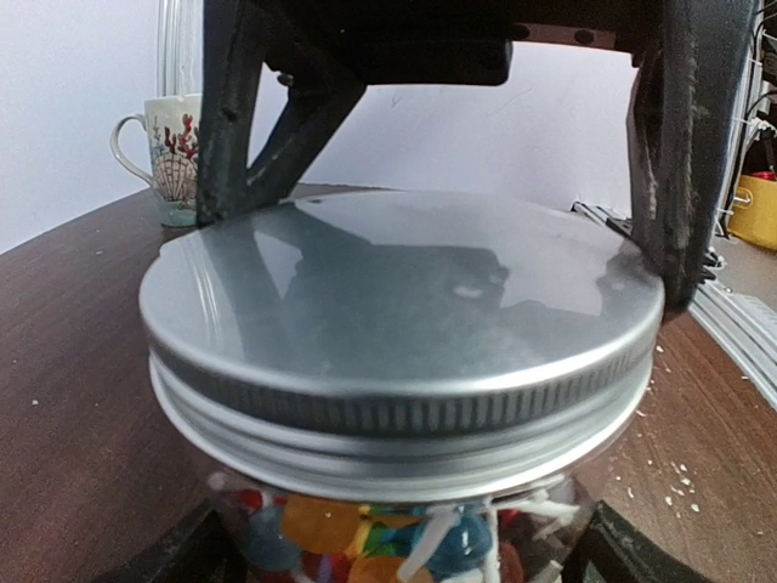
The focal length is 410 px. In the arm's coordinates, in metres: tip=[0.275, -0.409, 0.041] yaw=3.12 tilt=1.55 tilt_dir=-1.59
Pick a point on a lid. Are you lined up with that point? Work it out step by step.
Lid: pixel (384, 346)
Where the gripper would land, going straight down: (403, 516)
Gap right in the image ~ -0.006 m
Gap up in the image ~ -0.031 m, after correcting for the viewing angle (in raw pixels, the point is above the landing spot)
Image right, in the arm's axes = (cos(yaw), sin(yaw)) = (cos(3.12), sin(3.12)) = (-1.000, 0.022)
Image up, in the arm's axes = (-sin(yaw), cos(yaw)) = (-0.022, -1.000)
Move = gap right * image right + gap up * image up = -0.006 * (-1.000, 0.022) + (-0.031) * (-0.022, -1.000) = (0.007, 0.031) m
Goal = tip + move = (0.275, -0.409) + (0.007, 0.031) = (0.282, -0.378) m
Length of the move = sqrt(0.007**2 + 0.031**2) = 0.032 m
Lined up (within 0.02 m)? 0.032 >= 0.02, so no
